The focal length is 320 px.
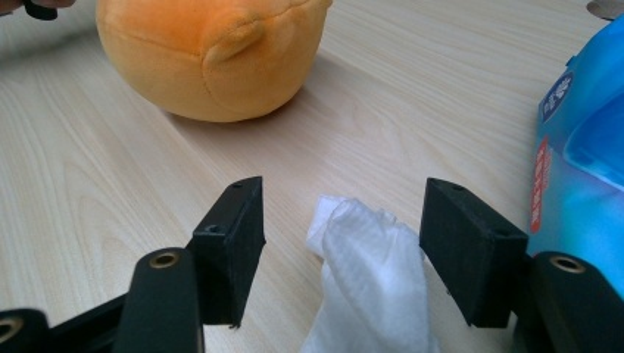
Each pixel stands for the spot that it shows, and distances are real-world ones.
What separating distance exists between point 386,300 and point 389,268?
1.4cm

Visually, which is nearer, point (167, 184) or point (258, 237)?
point (258, 237)

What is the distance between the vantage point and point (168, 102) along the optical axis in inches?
7.77

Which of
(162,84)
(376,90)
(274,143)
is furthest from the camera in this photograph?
(376,90)

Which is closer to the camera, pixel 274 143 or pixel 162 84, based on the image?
pixel 162 84

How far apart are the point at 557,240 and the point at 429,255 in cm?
5.9

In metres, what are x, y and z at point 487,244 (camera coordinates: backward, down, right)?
(-0.069, 0.015, 0.038)

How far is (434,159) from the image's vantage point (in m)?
0.202

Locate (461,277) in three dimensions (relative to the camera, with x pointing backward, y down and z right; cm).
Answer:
(-7.9, 2.5, 3.7)

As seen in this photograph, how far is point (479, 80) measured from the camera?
24.8 cm

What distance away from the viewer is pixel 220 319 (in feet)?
0.249

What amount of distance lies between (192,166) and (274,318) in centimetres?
11.5

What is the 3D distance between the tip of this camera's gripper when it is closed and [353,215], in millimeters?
16

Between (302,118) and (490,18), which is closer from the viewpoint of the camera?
(302,118)

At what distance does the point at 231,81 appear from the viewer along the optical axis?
181mm

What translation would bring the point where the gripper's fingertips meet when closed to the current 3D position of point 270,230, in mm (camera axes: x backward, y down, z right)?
(-66, 23, -32)

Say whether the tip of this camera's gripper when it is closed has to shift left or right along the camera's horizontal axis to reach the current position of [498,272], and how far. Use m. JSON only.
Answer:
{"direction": "right", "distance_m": 0.032}

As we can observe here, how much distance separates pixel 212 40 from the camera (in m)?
0.161

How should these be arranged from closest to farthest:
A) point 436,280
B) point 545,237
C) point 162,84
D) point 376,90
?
point 545,237, point 436,280, point 162,84, point 376,90

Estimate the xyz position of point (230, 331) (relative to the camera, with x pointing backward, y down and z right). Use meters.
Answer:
(-0.147, 0.072, -0.038)

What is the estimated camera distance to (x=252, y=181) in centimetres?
10.3

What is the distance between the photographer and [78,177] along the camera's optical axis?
214 millimetres

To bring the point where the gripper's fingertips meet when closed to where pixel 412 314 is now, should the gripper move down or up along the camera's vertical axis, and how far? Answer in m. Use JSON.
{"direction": "down", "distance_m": 0.044}

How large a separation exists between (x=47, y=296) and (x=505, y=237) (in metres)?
0.207

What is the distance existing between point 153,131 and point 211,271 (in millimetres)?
199

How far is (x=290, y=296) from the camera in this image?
0.509ft

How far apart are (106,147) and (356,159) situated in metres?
0.179
